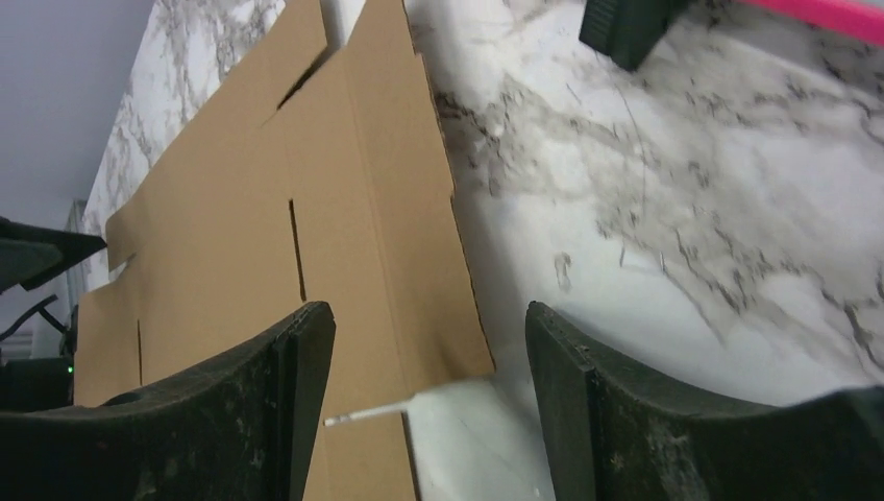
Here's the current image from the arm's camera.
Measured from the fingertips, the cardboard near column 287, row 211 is 14.6cm away.
